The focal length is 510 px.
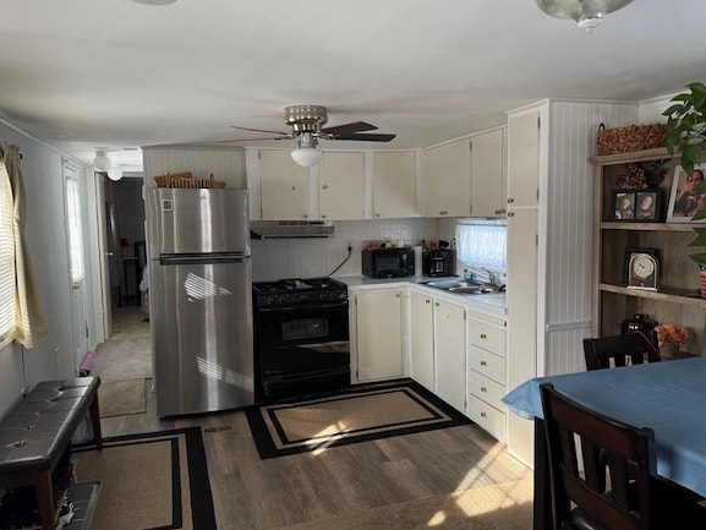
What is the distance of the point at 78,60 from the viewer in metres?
1.99

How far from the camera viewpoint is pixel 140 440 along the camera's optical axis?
372 centimetres

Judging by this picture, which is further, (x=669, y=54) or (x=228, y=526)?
(x=228, y=526)

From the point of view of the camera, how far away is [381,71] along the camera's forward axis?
7.35ft

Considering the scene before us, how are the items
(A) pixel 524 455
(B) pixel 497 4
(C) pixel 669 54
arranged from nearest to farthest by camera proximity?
1. (B) pixel 497 4
2. (C) pixel 669 54
3. (A) pixel 524 455

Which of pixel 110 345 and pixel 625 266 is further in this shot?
pixel 110 345

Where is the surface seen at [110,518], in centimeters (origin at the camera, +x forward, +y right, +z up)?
(279, -132, -137)

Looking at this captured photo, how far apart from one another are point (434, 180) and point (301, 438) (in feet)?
8.30

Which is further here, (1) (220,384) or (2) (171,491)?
(1) (220,384)

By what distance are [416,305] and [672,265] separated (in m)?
2.17

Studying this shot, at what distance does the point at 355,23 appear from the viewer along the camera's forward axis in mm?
1674

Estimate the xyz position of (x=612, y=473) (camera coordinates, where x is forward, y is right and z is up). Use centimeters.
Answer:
(149, 74, -59)

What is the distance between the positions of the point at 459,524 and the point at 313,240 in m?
3.01

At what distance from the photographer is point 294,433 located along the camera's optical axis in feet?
12.4

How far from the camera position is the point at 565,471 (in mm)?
1688

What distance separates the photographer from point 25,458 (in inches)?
92.0

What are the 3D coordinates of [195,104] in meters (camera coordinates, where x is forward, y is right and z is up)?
(2.81, -0.87, 0.89)

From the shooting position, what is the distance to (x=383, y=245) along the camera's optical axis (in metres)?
5.27

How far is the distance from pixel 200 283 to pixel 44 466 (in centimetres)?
189

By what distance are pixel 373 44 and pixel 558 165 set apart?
5.18 feet

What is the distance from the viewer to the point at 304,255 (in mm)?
5052

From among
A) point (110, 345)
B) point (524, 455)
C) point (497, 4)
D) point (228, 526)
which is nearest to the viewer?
point (497, 4)

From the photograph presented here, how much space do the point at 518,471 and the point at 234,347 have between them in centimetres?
229
